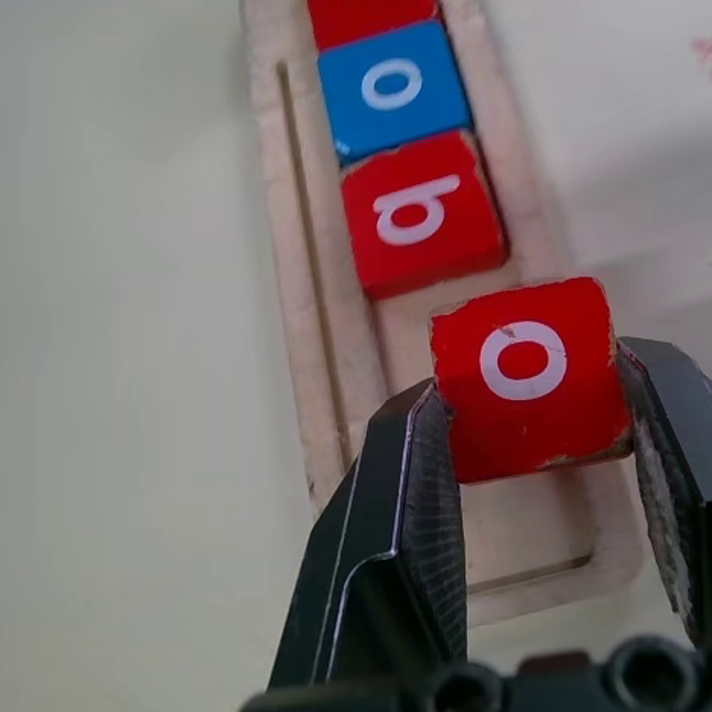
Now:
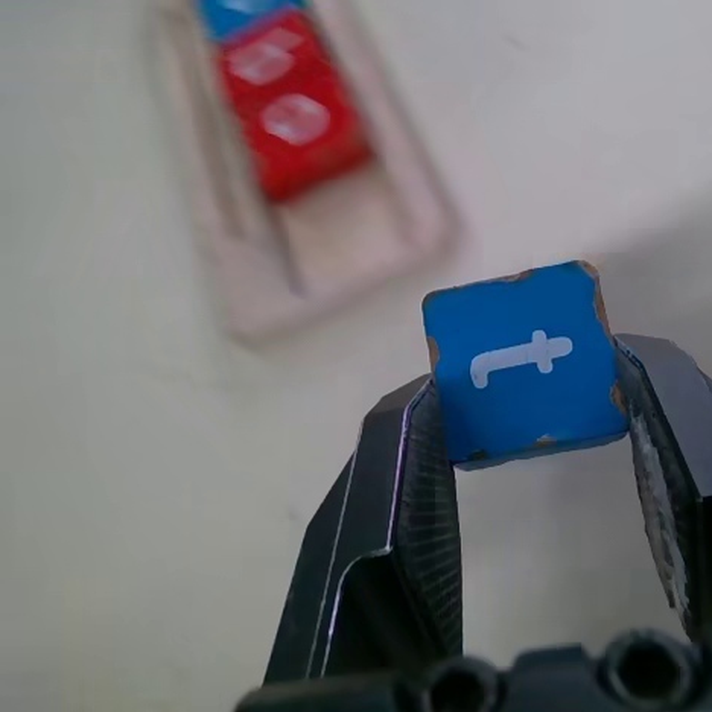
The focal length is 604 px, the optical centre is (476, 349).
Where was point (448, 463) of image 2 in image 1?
on the gripper
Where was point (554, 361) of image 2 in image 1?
moved
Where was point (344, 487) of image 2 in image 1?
on the gripper
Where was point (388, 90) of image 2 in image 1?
hidden
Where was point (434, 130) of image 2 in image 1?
hidden
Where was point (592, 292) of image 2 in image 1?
moved
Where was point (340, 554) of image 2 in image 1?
on the gripper
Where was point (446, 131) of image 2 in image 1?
hidden
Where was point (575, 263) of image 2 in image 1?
moved
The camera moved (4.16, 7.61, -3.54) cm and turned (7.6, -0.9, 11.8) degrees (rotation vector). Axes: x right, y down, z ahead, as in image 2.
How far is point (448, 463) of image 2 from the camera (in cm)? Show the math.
Same point in image 1: it moves with the camera, so can't triangulate
Estimated depth ≈ 9.4 cm
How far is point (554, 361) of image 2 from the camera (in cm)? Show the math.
Same point in image 1: it moved, so can't triangulate
Estimated depth ≈ 9.5 cm
